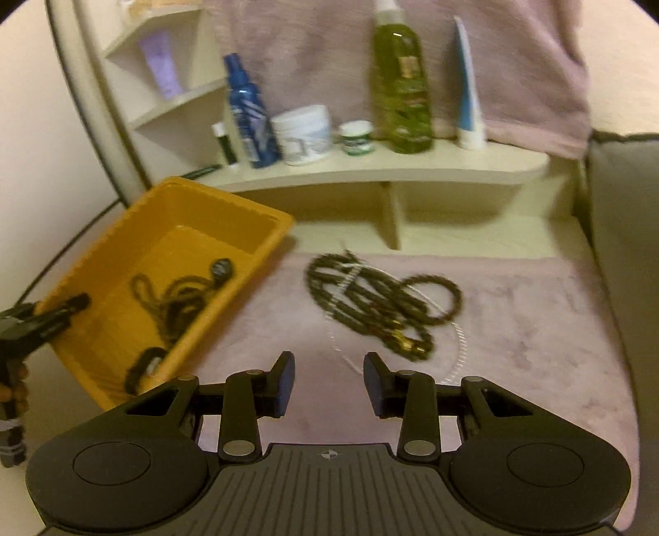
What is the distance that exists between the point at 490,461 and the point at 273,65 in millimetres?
404

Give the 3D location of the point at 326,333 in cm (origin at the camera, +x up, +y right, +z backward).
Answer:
(-4.4, 0.0, -27.3)

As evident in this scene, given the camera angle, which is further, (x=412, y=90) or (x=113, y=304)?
(x=113, y=304)

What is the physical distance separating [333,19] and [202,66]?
21.1cm

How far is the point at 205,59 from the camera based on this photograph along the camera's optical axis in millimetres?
327

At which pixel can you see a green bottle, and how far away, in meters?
(402, 83), 0.240 meters

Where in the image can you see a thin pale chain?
(463,345)

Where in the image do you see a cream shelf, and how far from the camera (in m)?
[391,169], 0.274 m

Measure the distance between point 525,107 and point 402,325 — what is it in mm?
264

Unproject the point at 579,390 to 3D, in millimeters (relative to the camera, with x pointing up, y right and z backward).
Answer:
(-81, 191, -163)

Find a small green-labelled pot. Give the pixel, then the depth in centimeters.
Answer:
(356, 138), 30.5 centimeters

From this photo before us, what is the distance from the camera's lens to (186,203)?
0.385m

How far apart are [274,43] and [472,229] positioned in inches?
12.91

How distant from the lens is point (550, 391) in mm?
174

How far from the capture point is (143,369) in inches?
9.27

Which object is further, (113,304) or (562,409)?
(113,304)

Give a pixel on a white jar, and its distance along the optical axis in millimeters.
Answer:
(307, 134), 307 millimeters

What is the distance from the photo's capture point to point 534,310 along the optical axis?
0.229 meters

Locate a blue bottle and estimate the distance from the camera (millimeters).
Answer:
[247,116], 318 millimeters

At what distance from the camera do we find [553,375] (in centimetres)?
18.1

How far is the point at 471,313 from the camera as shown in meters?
0.247

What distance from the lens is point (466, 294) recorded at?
0.265m

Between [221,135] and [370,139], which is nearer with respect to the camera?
[370,139]
